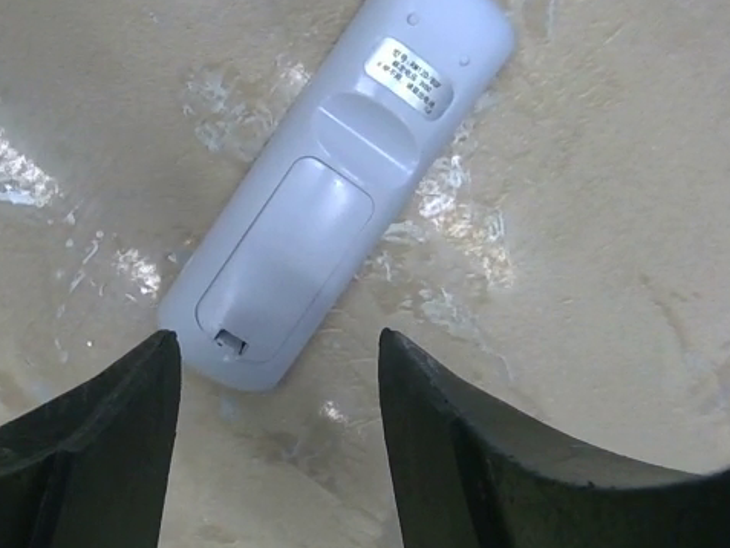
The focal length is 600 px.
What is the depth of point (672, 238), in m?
0.206
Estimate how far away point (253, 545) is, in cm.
21.8
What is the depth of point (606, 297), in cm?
20.9
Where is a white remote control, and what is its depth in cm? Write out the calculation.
Position in the image: (427, 40)
Endpoints: (274, 133), (396, 218)
Apparent size = √((396 − 274)² + (218 − 133)²) = 149 px
True size ≈ 4.4 cm
Depth = focal length × true size / apparent size = 600 × 4.4 / 149 = 17.7 cm
